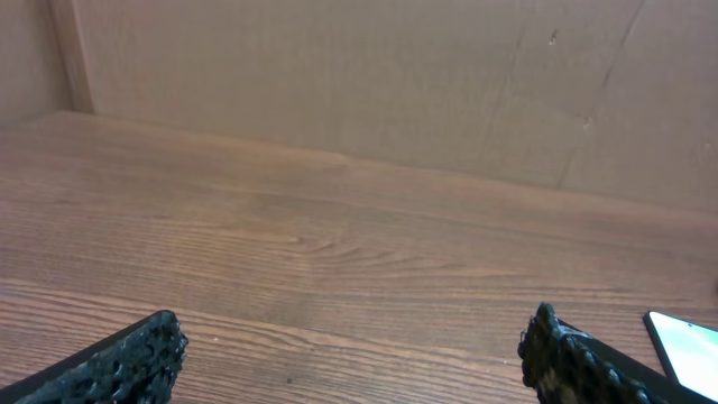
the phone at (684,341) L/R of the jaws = right
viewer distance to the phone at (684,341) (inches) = 13.2
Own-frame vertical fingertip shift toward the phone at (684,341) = down
